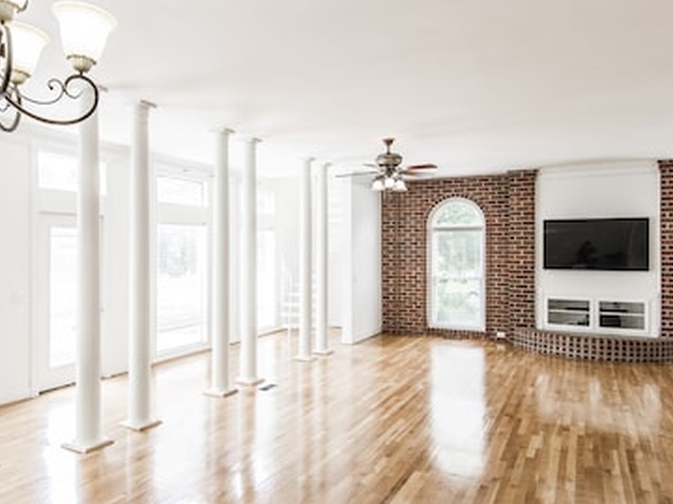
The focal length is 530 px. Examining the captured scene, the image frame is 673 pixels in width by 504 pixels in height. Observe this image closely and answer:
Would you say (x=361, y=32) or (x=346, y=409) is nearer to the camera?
(x=361, y=32)

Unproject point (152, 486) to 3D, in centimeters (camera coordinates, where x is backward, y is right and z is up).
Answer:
(-353, -123, -156)

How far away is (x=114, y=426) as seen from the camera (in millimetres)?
4721

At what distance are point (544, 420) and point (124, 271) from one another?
5.11 metres

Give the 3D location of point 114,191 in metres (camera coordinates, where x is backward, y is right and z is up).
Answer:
(-6.60, -2.78, 0.76)

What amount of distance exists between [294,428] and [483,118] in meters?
3.42

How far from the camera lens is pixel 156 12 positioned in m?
2.79

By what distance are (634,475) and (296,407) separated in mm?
2930

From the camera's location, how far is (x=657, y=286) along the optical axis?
7807mm

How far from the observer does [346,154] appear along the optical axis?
7.10 metres

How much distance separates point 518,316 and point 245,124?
584 cm

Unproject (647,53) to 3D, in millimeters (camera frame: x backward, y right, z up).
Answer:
(-3427, 2012, 1289)

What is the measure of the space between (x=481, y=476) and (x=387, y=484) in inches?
26.7

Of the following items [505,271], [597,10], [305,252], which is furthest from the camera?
[505,271]

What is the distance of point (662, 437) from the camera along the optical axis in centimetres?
449

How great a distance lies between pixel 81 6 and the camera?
5.73 ft

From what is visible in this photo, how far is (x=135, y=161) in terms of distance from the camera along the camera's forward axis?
4.65 meters

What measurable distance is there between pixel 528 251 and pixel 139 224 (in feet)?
21.1

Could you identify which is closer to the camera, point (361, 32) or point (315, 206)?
point (361, 32)

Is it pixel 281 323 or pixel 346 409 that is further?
pixel 281 323

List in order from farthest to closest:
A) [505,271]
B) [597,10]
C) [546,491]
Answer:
[505,271], [546,491], [597,10]

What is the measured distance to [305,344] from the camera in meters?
7.54

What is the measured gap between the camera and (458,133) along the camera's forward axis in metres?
5.85
